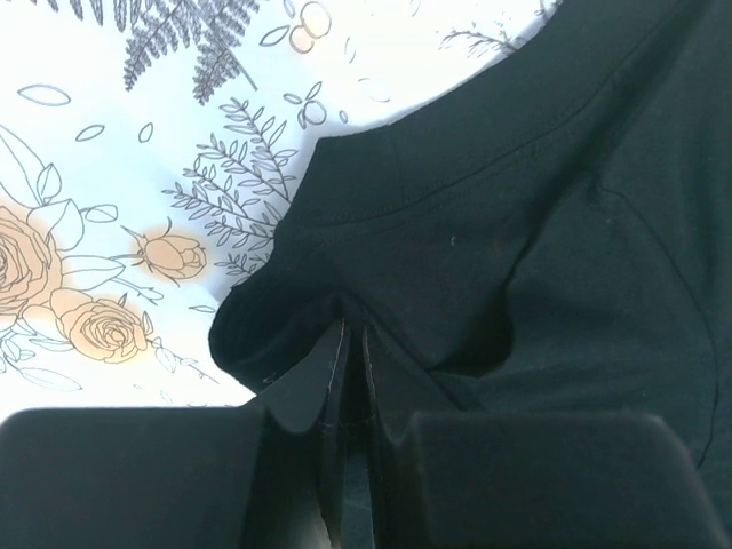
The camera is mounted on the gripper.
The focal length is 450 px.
Say whether the spot at (396,143) is located less than 30 centimetres from the camera that shot this. Reply YES or NO. YES.
Give the range difference of the spot at (682,82) relative to the spot at (140,80). Tell me briefly. The front-to-back separation from the spot at (140,80) back to the spot at (682,82) is 2.1 centimetres.
How far does the camera sit from the spot at (230,53)? Tell me briefly. In camera coordinates, the spot at (230,53) has a depth of 12.2 centimetres.
I'd like the distance from the camera to the spot at (635,71). Tell me briefly. The spot at (635,71) is at a depth of 14.2 centimetres.
